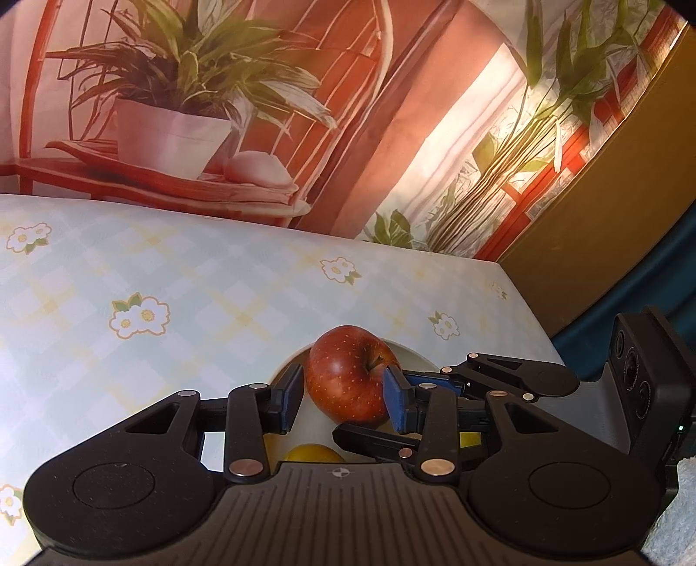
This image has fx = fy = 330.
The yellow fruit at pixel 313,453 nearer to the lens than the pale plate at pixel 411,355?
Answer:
yep
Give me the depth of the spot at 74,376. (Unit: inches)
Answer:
5.7 in
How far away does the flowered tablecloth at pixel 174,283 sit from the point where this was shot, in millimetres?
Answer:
229 mm
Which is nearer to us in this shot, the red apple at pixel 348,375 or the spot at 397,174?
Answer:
the red apple at pixel 348,375
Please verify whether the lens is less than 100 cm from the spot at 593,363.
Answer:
yep
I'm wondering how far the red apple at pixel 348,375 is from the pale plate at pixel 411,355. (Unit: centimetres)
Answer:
9.8 cm
